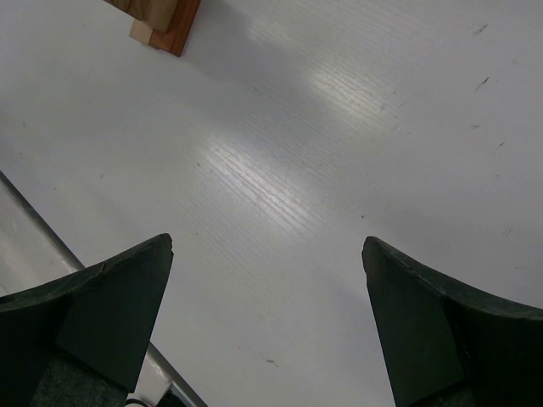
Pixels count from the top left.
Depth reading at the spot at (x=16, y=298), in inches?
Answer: ~3.1 inches.
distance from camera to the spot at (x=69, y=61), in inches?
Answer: ~15.7 inches.
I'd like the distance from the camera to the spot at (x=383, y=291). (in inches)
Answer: ~4.7 inches.
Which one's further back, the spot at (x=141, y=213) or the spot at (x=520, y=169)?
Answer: The spot at (x=141, y=213).
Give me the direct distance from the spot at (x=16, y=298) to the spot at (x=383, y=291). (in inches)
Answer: ~4.3 inches.
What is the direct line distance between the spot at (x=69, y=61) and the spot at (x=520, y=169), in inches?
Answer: ~18.7 inches.
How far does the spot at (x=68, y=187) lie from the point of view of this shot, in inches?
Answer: ~16.1 inches.
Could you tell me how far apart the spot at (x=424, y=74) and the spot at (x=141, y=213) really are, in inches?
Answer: ~11.8 inches.
